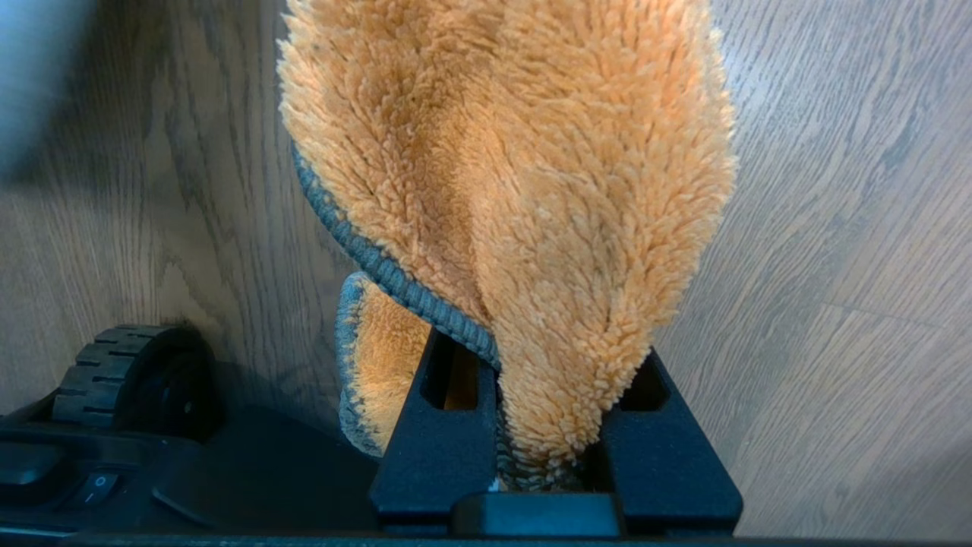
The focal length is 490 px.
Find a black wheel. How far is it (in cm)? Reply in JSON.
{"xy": [137, 384], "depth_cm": 41.8}
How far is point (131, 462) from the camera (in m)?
0.38
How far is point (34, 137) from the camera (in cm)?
42.6
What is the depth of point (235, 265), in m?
0.47
